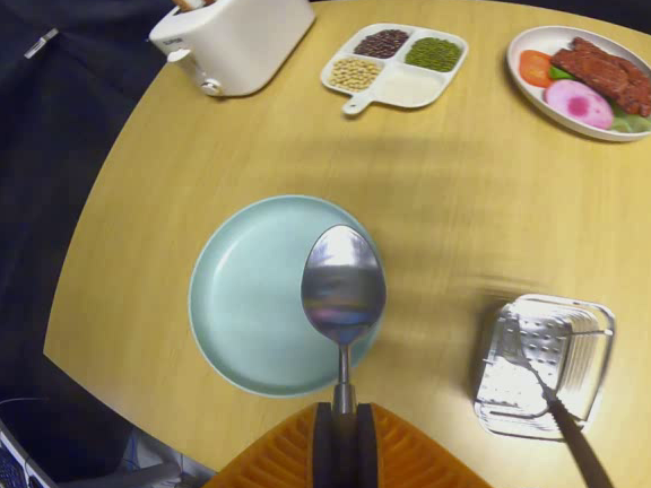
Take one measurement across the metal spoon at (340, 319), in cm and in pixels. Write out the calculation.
Real size ≈ 3.0 cm
Opposite edges: (315, 327), (383, 307)
Apparent size = sqrt((383 - 315)^2 + (327 - 307)^2) = 71 px
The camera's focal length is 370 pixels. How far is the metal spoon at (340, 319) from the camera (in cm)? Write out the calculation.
Distance = focal length * real size / apparent size = 370 * 3.0 / 71 = 15.6 cm
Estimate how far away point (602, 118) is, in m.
0.29
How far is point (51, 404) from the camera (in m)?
0.87
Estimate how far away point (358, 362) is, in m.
0.32
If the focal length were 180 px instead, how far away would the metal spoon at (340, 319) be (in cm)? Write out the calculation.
Distance = focal length * real size / apparent size = 180 * 3.0 / 71 = 7.6 cm
